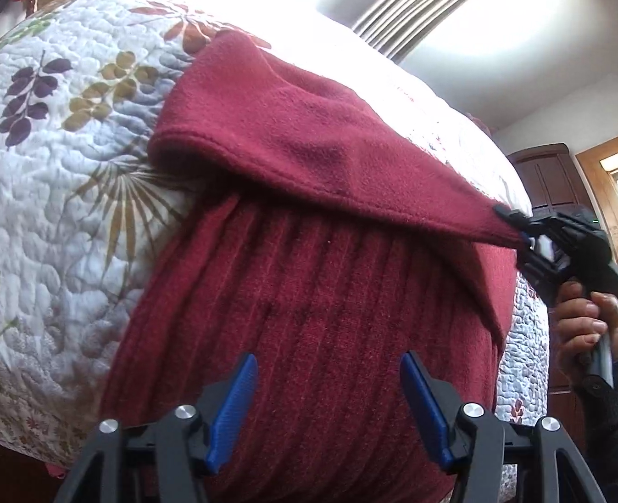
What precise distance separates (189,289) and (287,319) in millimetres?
57

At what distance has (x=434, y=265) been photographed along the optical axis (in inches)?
8.57

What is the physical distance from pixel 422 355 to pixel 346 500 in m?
0.134

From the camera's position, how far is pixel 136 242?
0.477 ft

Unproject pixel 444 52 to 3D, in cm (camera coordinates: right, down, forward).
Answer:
(77.6, -124.3, 124.7)

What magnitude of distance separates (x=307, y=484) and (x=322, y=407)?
0.205ft

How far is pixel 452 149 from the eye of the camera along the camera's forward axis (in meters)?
0.849

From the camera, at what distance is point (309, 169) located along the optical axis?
0.594 ft

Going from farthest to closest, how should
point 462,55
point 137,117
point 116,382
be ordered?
point 462,55, point 137,117, point 116,382

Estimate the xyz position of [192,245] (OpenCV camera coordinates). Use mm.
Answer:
(-64, -4, 147)

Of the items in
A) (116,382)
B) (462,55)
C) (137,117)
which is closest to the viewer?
(116,382)

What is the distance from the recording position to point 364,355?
0.166 m

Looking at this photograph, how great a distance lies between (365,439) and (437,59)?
6.244 feet

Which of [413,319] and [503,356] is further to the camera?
[503,356]

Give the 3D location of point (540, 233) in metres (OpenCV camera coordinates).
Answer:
(0.242, -0.027, 0.223)

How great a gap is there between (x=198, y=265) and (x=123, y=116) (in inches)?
5.35

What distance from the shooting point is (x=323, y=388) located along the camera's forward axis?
0.150m

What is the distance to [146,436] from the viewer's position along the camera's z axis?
0.203 ft

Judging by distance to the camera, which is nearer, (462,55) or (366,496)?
(366,496)

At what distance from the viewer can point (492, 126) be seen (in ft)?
5.250

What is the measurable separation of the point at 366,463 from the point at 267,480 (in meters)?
0.070

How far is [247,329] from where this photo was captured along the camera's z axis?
142 mm

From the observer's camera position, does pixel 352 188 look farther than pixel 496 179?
No
